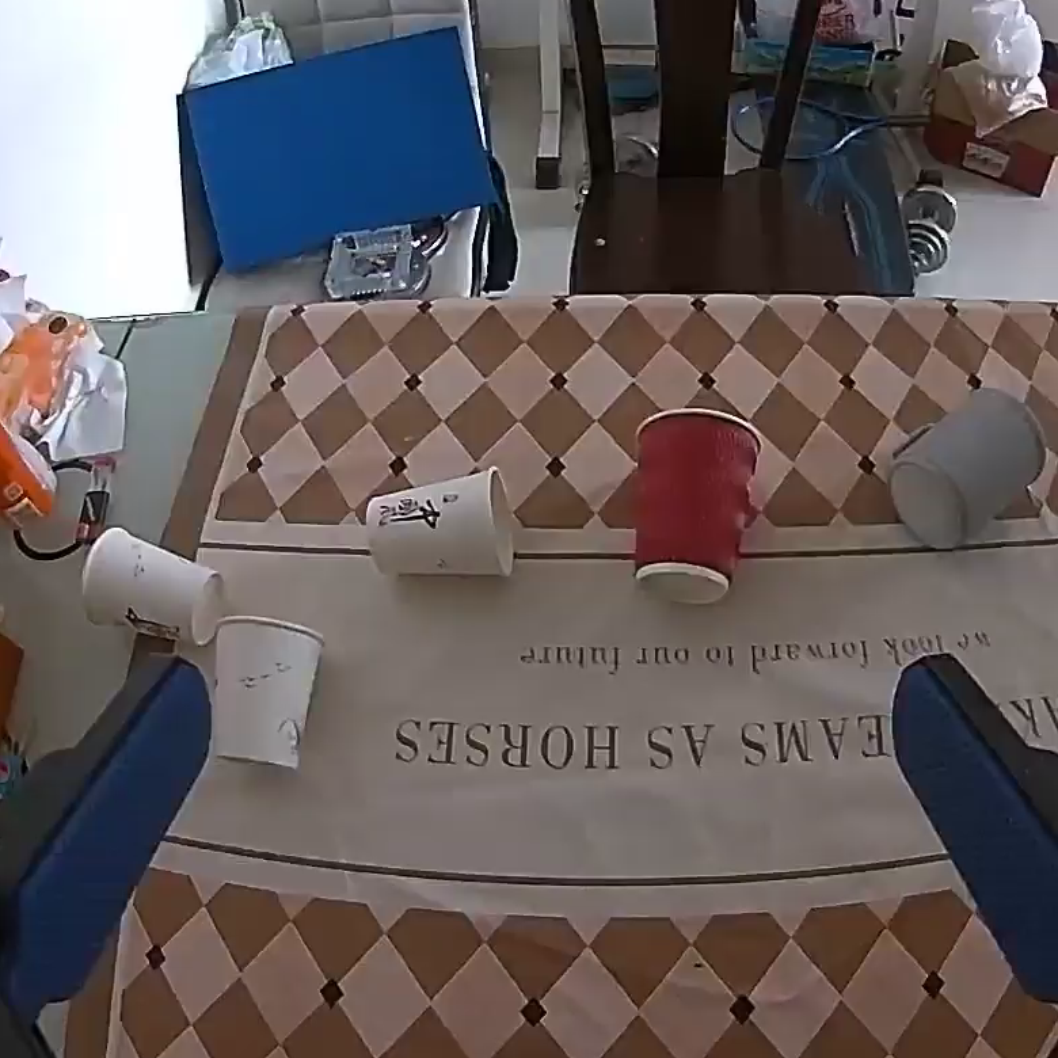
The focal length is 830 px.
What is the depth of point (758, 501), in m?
0.609
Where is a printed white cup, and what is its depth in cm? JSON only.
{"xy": [442, 525], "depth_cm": 54.1}
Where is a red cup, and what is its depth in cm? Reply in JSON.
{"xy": [693, 505], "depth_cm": 53.6}
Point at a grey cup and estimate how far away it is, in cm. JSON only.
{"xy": [969, 468], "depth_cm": 52.4}
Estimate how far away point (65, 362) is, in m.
0.691
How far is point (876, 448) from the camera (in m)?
0.633
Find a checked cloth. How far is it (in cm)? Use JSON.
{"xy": [541, 990], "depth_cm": 40.6}
